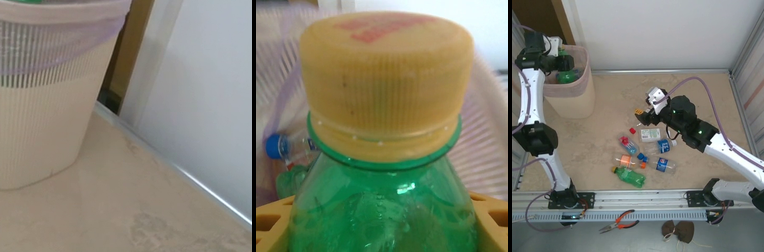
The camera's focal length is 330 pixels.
Between the spot at pixel (160, 112) and the pink translucent liner near (20, 43), which is at greater depth? The spot at pixel (160, 112)
what is distance between the spot at pixel (22, 248) and the pink translucent liner near (20, 43)
Roughly is fine. 0.27 metres
What's the depth of the spot at pixel (59, 45) in this frame? Roughly is fine. 0.38 metres
Of the two, the spot at pixel (22, 248) and the spot at pixel (244, 226), which is closest to the camera? The spot at pixel (22, 248)
Where along the depth axis is the spot at pixel (136, 195), counting from the camera? Roughly is fine. 0.58 metres
What depth would a depth sensor at the camera report for the spot at pixel (83, 235)? Roughly is fine. 0.48 metres
